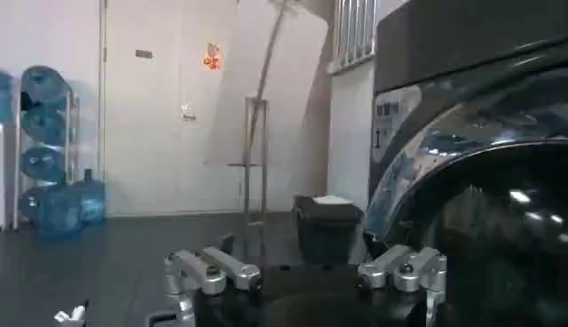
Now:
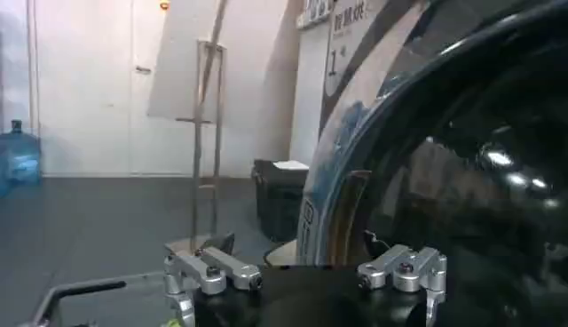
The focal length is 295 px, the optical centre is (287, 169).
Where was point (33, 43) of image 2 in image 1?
[103, 104]
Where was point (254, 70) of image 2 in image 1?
[293, 117]
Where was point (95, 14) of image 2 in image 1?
[151, 75]
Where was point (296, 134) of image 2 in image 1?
[333, 170]
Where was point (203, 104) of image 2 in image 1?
[251, 150]
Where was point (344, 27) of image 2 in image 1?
[384, 115]
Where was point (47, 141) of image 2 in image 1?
[110, 186]
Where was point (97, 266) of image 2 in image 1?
[163, 298]
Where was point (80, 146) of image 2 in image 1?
[137, 188]
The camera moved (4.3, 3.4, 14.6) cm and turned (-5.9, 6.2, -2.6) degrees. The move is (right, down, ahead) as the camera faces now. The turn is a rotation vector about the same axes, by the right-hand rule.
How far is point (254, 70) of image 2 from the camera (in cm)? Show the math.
Match in image 1: (293, 117)
Lens distortion: small
Without the rotation = (293, 117) rotated by (5.9, -6.2, 2.6) degrees = (264, 84)
Shift in y = 84 - 70 = 14 px
Pixels from centre = 84 - 169 = -85 px
Depth = (focal length × move down - pixels from centre × move ahead) / shift = (295 × 3.4 - (-85) × 14.6) / 14 = (1003 - (-1241)) / 14 = 2244 / 14 = 160.3 cm
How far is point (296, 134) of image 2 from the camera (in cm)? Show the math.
Match in image 1: (333, 170)
Lens distortion: small
Without the rotation = (333, 170) rotated by (5.9, -6.2, 2.6) degrees = (301, 141)
Shift in y = 141 - 134 = 7 px, too small to triangulate
Estimated depth ≈ 212.3 cm
